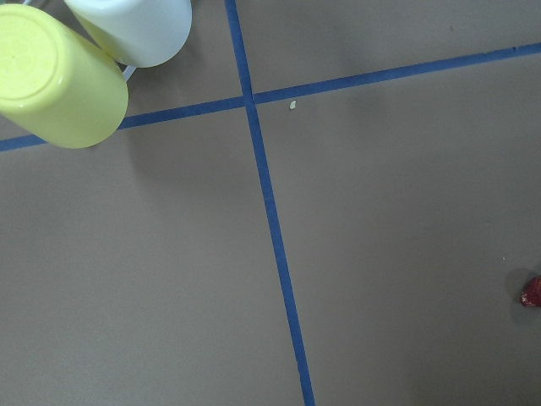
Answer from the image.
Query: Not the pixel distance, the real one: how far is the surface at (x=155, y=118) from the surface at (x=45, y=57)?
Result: Looks like 158 mm.
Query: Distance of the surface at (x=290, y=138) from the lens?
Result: 365 mm, roughly.
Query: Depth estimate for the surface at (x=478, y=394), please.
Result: 387 mm from the camera.
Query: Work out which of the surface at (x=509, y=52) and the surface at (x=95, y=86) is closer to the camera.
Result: Closer: the surface at (x=95, y=86)
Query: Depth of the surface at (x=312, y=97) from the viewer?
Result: 365 mm or so.
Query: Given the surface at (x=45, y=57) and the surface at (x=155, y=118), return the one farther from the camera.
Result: The surface at (x=155, y=118) is more distant.
